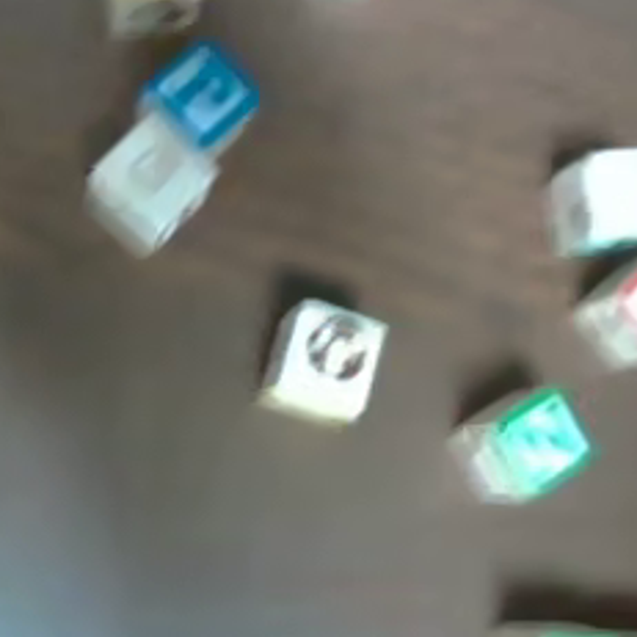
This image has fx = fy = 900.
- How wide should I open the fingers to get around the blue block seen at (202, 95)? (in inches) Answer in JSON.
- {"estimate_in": 1.2}
